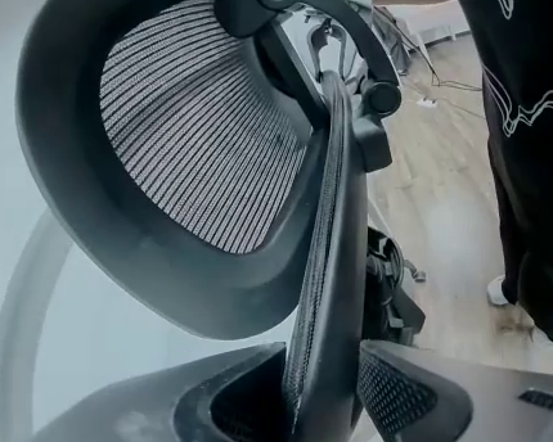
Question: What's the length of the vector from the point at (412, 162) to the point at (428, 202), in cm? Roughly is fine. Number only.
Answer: 40

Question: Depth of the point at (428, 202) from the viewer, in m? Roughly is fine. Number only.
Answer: 0.95

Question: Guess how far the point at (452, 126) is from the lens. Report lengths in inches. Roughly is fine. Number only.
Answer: 42

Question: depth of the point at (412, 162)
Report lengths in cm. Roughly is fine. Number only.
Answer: 118

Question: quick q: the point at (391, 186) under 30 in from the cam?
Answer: no

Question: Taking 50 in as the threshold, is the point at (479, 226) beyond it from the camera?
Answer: no

